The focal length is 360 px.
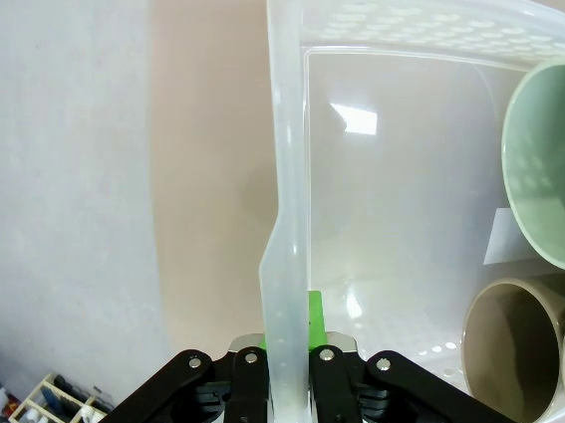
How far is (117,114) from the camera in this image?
1260mm

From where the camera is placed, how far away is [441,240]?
23.7cm

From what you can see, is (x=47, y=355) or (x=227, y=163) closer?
(x=227, y=163)

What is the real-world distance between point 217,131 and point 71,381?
9.841 feet

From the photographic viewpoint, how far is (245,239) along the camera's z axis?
27.6 cm

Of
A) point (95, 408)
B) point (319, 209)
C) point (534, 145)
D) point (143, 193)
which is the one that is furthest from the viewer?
point (95, 408)

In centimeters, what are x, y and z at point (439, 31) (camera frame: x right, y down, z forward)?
(8.0, -9.3, 15.8)

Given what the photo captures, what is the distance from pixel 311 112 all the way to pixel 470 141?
107 millimetres

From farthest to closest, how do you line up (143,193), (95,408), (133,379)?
(95,408) > (133,379) > (143,193)

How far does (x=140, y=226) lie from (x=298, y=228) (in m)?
1.458

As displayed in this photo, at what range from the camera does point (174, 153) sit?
0.861 ft

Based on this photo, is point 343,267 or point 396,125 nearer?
point 396,125

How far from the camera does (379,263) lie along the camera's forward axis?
24.9 cm

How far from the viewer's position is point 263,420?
0.084 m

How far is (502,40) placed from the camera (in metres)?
0.155

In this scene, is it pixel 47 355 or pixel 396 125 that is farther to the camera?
pixel 47 355

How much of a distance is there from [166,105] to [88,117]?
1.307 metres

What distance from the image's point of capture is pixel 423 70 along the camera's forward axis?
20.0 centimetres

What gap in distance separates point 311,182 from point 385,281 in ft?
0.299

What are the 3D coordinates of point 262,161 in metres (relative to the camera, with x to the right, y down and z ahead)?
(-0.014, -0.034, 0.246)

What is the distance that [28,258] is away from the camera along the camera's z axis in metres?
1.805

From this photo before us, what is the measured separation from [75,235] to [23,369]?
2313 millimetres

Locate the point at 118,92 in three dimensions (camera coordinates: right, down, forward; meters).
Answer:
(-0.622, -0.454, 1.220)
